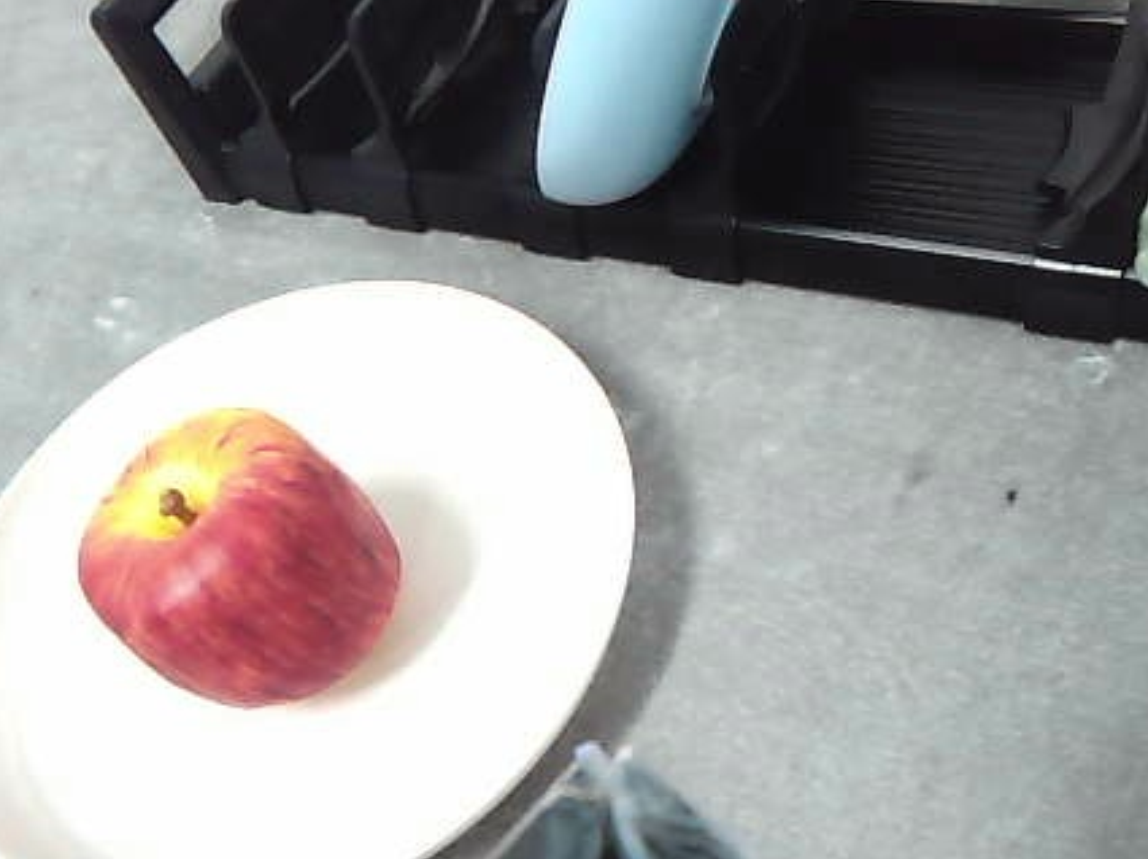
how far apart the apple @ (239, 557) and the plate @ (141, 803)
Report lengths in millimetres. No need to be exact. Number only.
81

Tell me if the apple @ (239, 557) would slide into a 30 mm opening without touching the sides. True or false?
false

